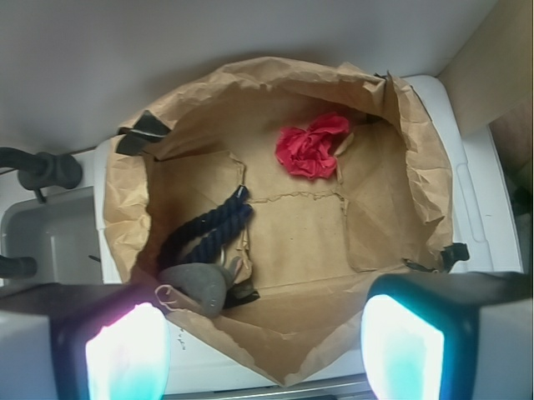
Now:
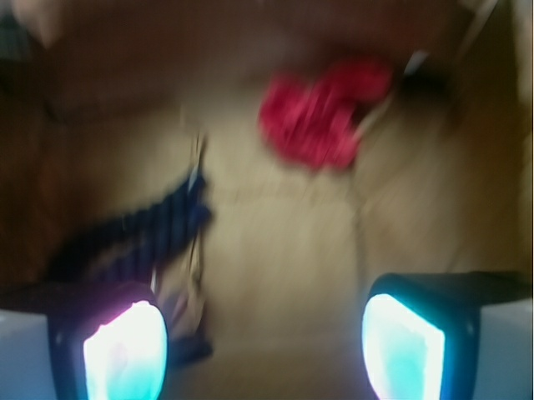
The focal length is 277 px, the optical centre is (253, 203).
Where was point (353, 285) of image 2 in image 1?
[343, 249]
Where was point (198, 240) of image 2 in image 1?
[246, 227]
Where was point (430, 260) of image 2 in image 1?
[392, 231]
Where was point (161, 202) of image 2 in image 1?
[223, 205]
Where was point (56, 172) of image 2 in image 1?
[158, 194]
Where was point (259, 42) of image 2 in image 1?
[272, 108]
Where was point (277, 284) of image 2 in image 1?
[295, 251]
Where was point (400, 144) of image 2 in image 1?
[367, 159]
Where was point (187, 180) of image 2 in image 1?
[236, 191]
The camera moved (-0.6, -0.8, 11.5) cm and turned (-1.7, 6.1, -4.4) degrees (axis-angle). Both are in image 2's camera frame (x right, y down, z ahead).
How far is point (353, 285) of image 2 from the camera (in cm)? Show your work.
Match in image 1: (343, 249)
Lens distortion: small
Corrected for the turn = (343, 249) rotated by (1.7, -6.1, 4.4) degrees = (308, 245)
Shift in x = 308 - 353 = -45 px
Pixels from centre = 308 - 253 = 55 px
Depth = (focal length · move right - pixels from centre · move ahead) / shift = (277 · (-0.6) - 55 · 11.5) / (-45) = (-166.2 - 632.5) / (-45) = -798.7 / (-45) = 17.7 cm
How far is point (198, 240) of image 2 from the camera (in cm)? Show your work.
Match in image 1: (246, 227)
Lens distortion: small
Corrected for the turn = (246, 227) rotated by (1.7, -6.1, 4.4) degrees = (215, 217)
Shift in y = 217 - 240 = -23 px
Pixels from centre = 217 - 203 = 14 px
Depth = (focal length · move down - pixels from centre · move ahead) / shift = (277 · (-0.8) - 14 · 11.5) / (-23) = (-221.6 - 161) / (-23) = -382.6 / (-23) = 16.6 cm
